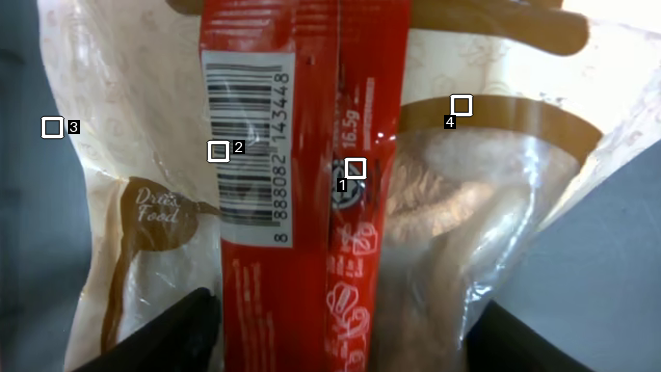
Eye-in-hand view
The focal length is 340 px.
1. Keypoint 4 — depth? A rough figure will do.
3 inches
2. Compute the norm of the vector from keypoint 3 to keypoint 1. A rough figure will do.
3 inches
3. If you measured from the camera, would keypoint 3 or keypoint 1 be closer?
keypoint 1
